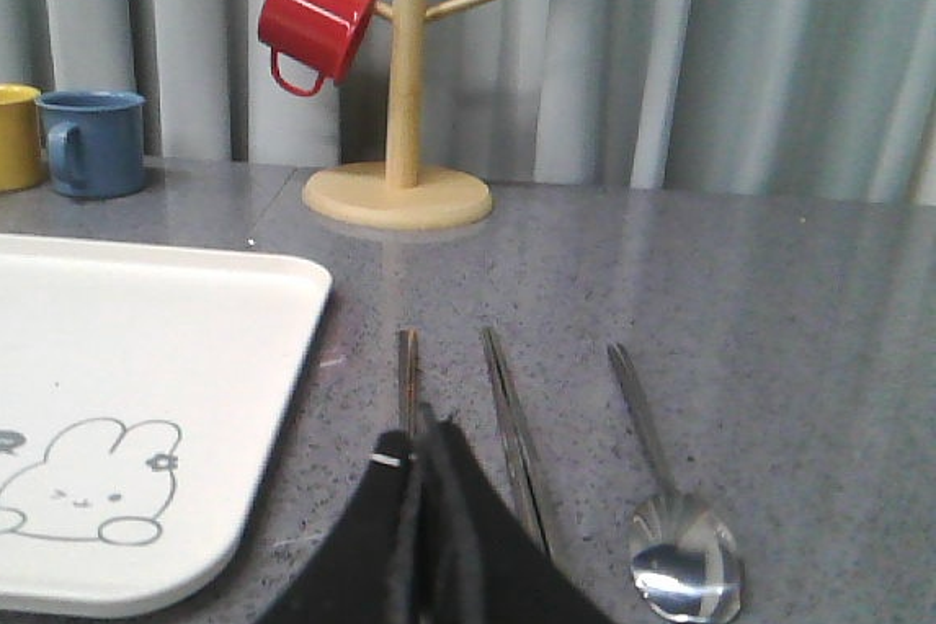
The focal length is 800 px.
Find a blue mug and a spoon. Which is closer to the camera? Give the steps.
Blue mug: pixel (95, 142), depth: about 57.6 cm
Spoon: pixel (686, 567), depth: about 26.5 cm
Compare the depths: 26.5 < 57.6
Answer: spoon
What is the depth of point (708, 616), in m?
0.247
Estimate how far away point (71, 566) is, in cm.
25.2
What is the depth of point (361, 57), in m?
0.694
